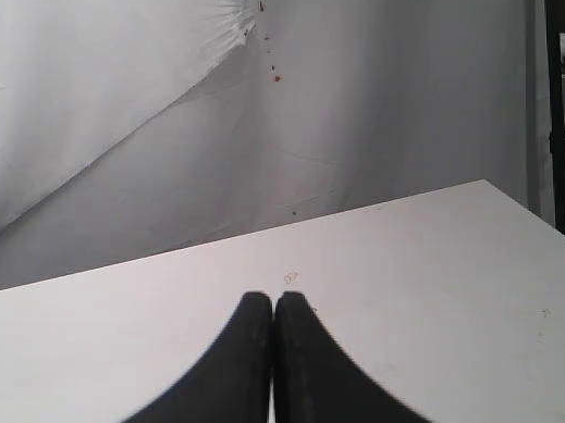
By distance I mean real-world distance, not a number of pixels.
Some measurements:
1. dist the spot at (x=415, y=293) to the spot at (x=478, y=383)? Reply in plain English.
distance from the spot at (x=415, y=293) to the spot at (x=478, y=383) is roughly 124 mm
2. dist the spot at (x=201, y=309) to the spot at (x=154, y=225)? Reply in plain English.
distance from the spot at (x=201, y=309) to the spot at (x=154, y=225) is roughly 456 mm
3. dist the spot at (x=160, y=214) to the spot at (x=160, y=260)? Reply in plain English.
distance from the spot at (x=160, y=214) to the spot at (x=160, y=260) is roughly 315 mm
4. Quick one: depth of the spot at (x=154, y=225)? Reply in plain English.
The spot at (x=154, y=225) has a depth from the camera of 969 mm.
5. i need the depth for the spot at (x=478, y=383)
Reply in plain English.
The depth of the spot at (x=478, y=383) is 397 mm.
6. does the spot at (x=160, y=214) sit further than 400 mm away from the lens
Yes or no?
Yes.
